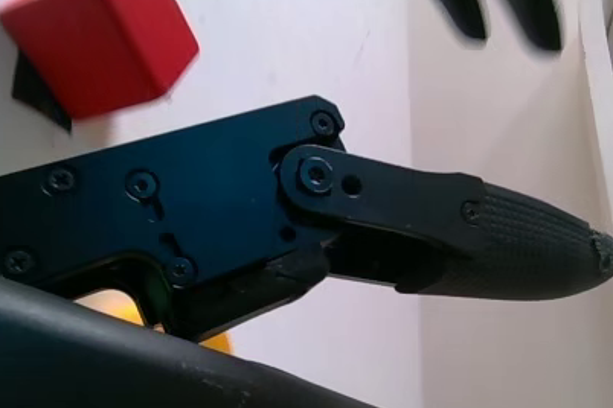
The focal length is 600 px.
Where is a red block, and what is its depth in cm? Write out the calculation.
Position in the image: (102, 26)
Edge pixels: (38, 69), (174, 0)
Apparent span = sqrt((174 - 38)^2 + (69 - 0)^2) = 153 px
Real span: about 5.8 cm
Distance from the camera = focal length * real span / apparent span = 600 * 5.8 / 153 = 22.7 cm
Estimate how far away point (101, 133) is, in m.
0.27
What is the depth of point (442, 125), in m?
0.87
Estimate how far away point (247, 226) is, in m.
0.09
